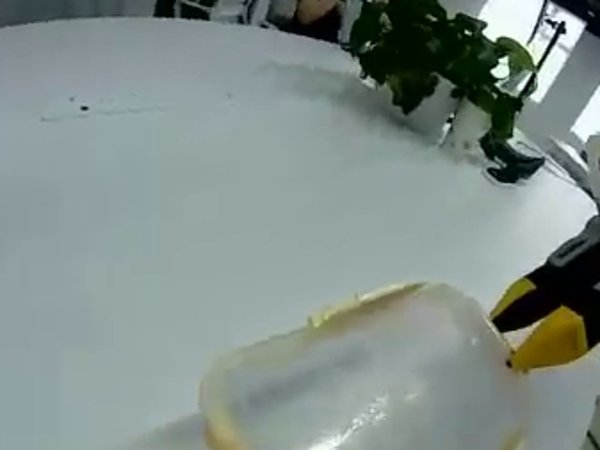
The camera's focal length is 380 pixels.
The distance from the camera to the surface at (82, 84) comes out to 43.5 cm.
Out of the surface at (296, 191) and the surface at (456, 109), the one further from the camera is the surface at (456, 109).
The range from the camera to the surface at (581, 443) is 25.0 cm.
